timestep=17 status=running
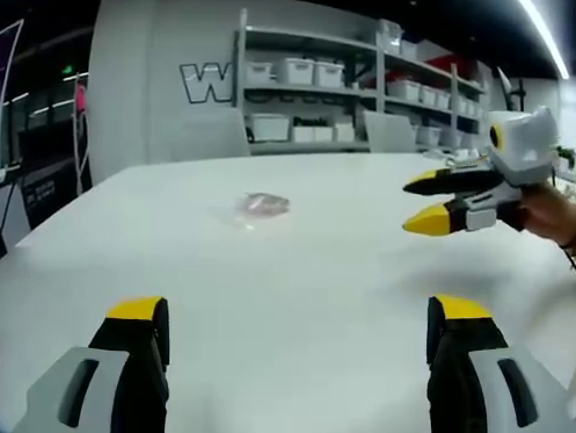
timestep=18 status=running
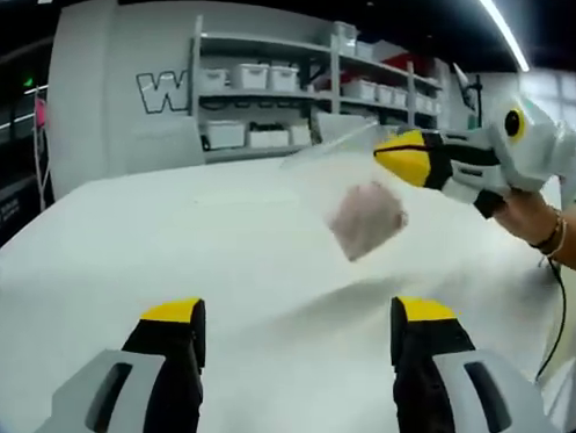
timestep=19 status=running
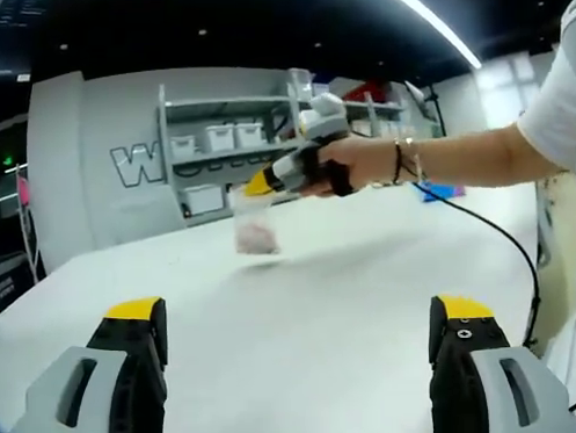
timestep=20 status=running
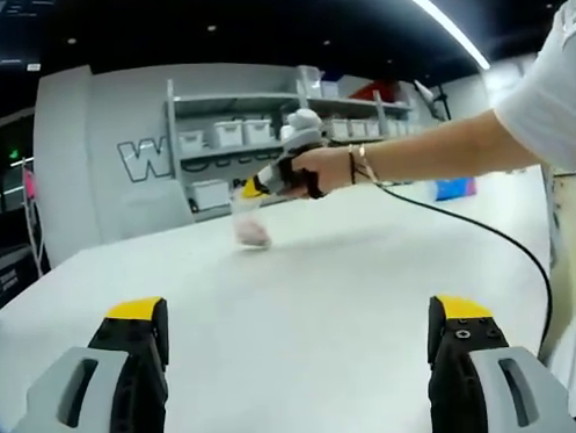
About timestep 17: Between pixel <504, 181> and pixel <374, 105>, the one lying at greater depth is pixel <374, 105>.
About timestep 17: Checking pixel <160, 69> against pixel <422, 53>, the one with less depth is pixel <160, 69>.
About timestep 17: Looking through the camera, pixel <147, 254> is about 0.31 metres away.
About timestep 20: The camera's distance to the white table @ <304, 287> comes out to 0.31 metres.
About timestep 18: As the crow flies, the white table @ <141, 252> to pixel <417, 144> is 0.39 metres.
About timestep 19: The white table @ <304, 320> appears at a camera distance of 0.24 metres.
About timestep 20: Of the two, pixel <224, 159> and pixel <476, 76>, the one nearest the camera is pixel <224, 159>.
